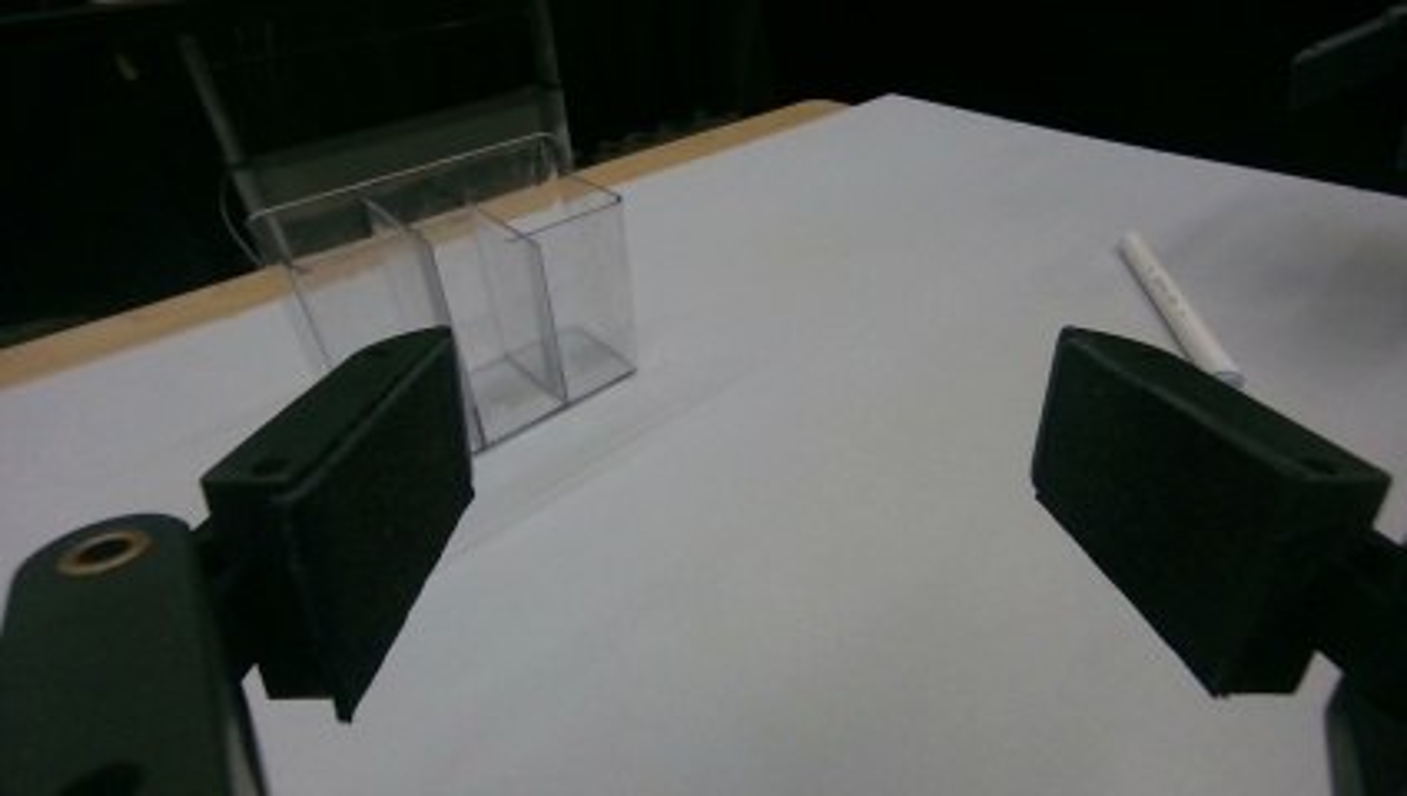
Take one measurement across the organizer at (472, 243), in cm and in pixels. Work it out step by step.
Real size ~ 12.4 cm
Edge pixels: (318, 345), (625, 258)
Size in the image = sqrt((625 - 318)**2 + (345 - 258)**2) = 319 px
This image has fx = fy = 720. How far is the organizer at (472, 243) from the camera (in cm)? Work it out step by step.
Distance = focal length * real size / size in the image = 720 * 12.4 / 319 = 28.0 cm
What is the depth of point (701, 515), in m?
0.275
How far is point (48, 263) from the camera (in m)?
1.414
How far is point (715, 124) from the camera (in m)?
2.896
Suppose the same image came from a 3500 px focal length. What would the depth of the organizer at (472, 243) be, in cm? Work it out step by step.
Distance = focal length * real size / size in the image = 3500 * 12.4 / 319 = 136.1 cm
